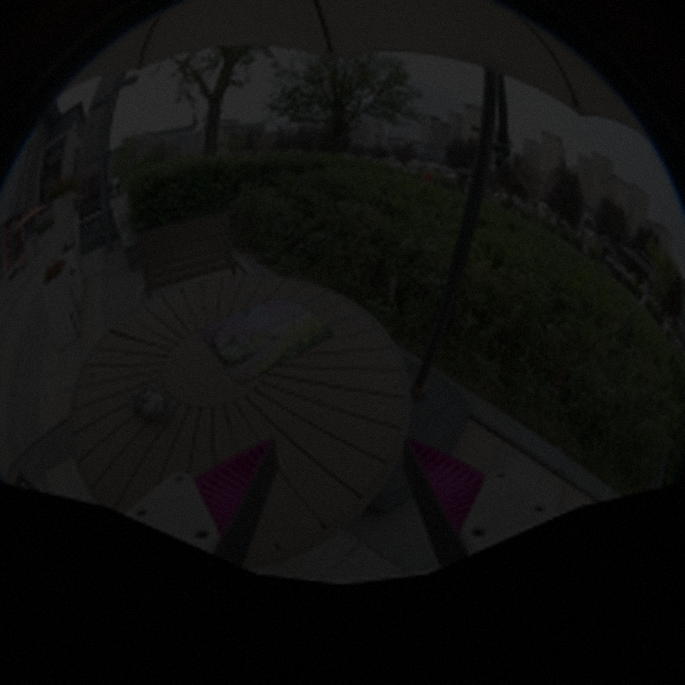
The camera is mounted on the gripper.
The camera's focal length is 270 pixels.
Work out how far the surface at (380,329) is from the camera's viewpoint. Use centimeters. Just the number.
68.9
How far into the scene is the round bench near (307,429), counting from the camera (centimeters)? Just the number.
44.1
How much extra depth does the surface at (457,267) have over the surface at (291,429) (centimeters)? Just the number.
43.4
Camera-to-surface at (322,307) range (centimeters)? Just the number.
73.9
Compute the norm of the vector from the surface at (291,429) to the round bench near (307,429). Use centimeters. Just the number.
2.6
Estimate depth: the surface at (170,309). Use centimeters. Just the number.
66.0
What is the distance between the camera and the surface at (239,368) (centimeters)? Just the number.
52.8
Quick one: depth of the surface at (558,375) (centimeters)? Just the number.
119.7
